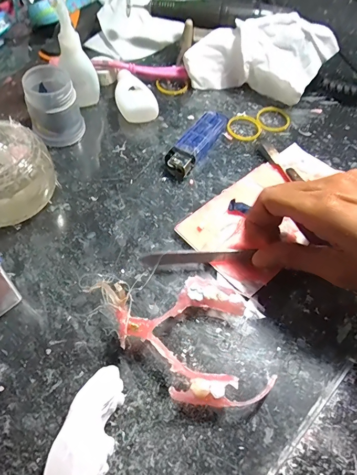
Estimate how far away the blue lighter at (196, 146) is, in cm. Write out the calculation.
Opposite edges: (222, 115), (168, 173)
Real size ≈ 7.0 cm
Apparent size = sqrt((222 - 168)^2 + (173 - 115)^2) = 79 px
Focal length ≈ 340 px
Depth = focal length * real size / apparent size = 340 * 7.0 / 79 = 30.1 cm
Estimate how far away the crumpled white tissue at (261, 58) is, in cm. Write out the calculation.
Opposite edges: (189, 47), (319, 70)
Real size ≈ 12.9 cm
Apparent size = sqrt((319 - 189)^2 + (70 - 47)^2) = 132 px
Depth = focal length * real size / apparent size = 340 * 12.9 / 132 = 33.2 cm
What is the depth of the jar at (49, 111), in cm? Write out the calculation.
Opposite edges: (39, 65), (65, 147)
Real size ≈ 7.3 cm
Apparent size = sqrt((65 - 39)^2 + (147 - 65)^2) = 86 px
Depth = focal length * real size / apparent size = 340 * 7.3 / 86 = 28.9 cm
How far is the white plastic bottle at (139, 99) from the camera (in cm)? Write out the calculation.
Opposite edges: (119, 70), (153, 120)
Real size ≈ 5.8 cm
Apparent size = sqrt((153 - 119)^2 + (120 - 70)^2) = 60 px
Depth = focal length * real size / apparent size = 340 * 5.8 / 60 = 32.9 cm
